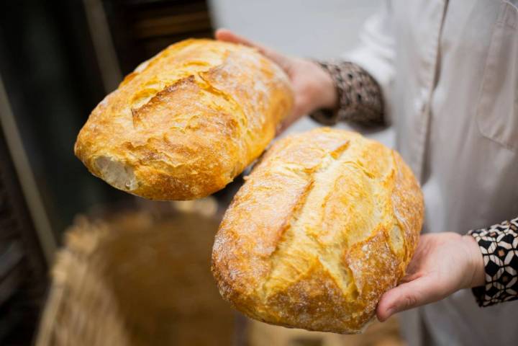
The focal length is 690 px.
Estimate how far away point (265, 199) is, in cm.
75.3
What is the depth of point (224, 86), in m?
0.82
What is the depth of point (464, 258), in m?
0.78
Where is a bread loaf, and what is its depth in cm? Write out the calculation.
Location: (185, 120)
Edge pixels: (85, 165), (286, 76)
Span in pixels = sqrt((286 - 85)^2 + (165 - 76)^2) = 220 px
Real span: about 25.0 cm
Depth = focal length * real span / span in pixels = 690 * 25.0 / 220 = 78.4 cm
